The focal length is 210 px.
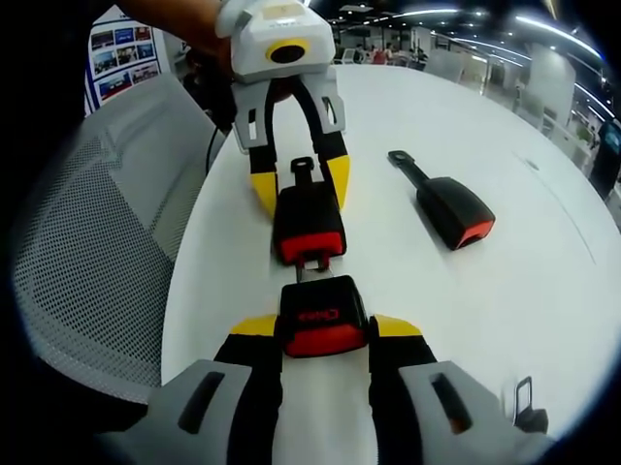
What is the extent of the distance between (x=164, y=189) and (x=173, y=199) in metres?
0.022

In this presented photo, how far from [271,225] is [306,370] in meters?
0.128

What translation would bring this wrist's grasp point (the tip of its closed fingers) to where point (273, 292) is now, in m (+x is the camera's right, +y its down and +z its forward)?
(-0.037, -0.015, 0.019)

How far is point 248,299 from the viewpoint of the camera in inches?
5.56

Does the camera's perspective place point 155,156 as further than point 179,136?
No

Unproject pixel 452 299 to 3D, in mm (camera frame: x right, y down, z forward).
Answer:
(99, 53, 122)

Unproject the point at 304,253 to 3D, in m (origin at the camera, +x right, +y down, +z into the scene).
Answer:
(-0.010, 0.018, 0.145)

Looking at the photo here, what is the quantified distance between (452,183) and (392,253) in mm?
94

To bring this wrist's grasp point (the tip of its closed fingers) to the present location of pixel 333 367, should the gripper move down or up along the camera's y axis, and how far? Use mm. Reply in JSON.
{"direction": "down", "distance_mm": 24}

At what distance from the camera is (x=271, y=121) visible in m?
0.158

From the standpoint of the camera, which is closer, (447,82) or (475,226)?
(475,226)

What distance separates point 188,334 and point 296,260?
0.109m

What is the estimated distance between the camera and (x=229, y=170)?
0.880 ft

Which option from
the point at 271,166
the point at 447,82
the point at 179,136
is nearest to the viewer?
the point at 271,166

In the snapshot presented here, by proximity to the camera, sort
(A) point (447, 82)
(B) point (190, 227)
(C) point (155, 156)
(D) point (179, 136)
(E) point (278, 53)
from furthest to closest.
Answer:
1. (A) point (447, 82)
2. (D) point (179, 136)
3. (C) point (155, 156)
4. (B) point (190, 227)
5. (E) point (278, 53)

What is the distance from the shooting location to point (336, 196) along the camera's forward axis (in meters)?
0.182

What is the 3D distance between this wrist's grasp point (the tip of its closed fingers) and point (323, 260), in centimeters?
4.4

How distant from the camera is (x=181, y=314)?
0.134m

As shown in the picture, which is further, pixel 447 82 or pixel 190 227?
pixel 447 82

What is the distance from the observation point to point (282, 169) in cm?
24.9

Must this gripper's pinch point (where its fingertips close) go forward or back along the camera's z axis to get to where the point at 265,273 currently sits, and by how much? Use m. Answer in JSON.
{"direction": "forward", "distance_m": 0.030}

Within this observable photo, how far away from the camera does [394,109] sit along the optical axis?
38.3cm

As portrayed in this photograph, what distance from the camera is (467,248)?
14.7 centimetres

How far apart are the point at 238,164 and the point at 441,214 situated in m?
0.267

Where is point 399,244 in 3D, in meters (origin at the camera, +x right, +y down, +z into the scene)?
(0.067, 0.013, 0.160)

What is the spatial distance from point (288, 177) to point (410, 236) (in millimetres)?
150

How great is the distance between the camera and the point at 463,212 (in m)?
0.136
